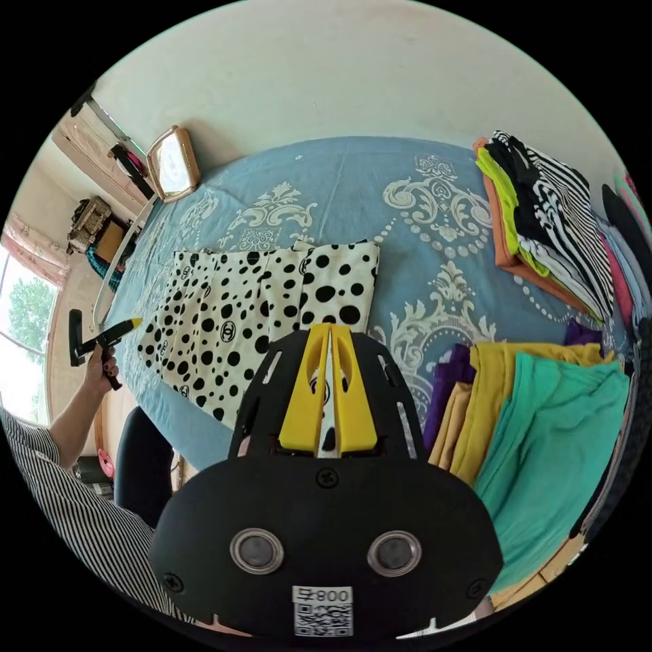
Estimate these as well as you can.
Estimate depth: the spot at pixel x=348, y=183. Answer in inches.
Approx. 16.2 in.

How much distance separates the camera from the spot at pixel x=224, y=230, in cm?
Approx. 49.1 cm.

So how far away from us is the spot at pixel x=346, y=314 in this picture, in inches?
Approx. 11.8 in.

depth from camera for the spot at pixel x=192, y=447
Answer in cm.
Approx. 32.9 cm.

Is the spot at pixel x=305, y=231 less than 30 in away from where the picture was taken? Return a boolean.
True

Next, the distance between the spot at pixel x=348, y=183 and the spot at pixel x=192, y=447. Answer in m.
Approx. 0.758 m.

